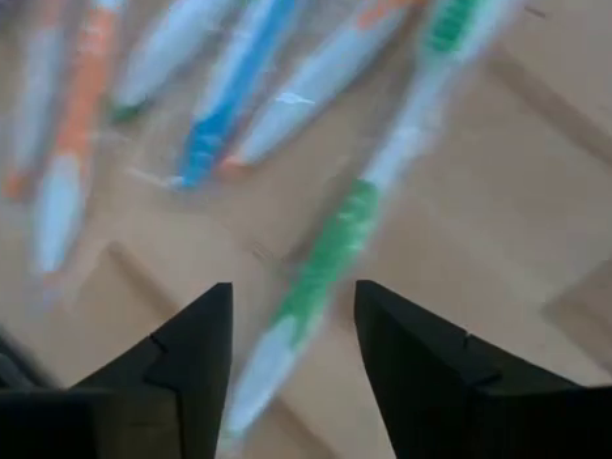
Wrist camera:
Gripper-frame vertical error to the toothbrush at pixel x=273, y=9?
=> 7.0 cm up
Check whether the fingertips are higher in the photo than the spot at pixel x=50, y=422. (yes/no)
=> Yes
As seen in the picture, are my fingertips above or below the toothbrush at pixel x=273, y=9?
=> Below
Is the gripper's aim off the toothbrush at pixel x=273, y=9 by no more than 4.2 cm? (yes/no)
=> No
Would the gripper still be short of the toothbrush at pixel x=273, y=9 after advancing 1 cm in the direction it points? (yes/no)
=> Yes
